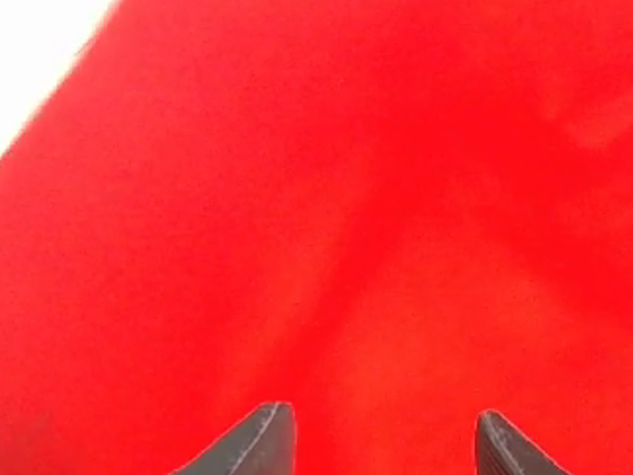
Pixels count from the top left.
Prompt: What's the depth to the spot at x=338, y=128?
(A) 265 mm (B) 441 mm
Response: A

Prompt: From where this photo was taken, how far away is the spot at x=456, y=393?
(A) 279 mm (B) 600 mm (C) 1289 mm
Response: A

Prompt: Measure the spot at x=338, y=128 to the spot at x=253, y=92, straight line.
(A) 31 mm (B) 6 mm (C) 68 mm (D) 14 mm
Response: A

